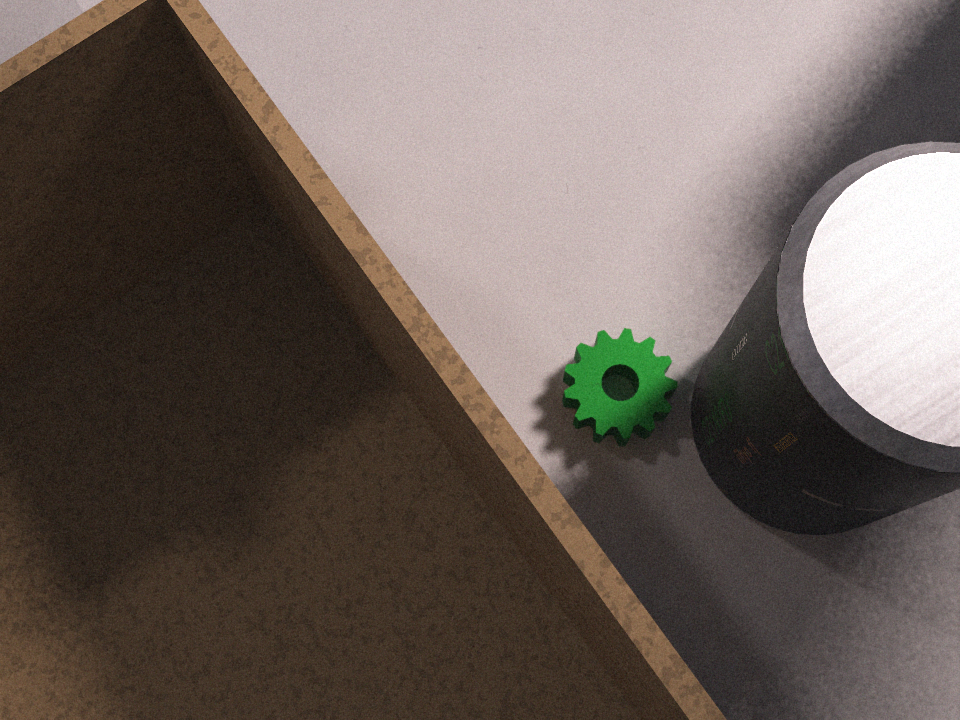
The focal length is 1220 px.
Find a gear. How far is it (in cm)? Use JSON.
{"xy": [625, 365], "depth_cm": 34.0}
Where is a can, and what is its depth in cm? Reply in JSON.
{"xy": [845, 354], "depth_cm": 22.7}
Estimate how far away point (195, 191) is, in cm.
33.2
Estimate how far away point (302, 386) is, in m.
0.351
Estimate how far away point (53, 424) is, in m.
0.350
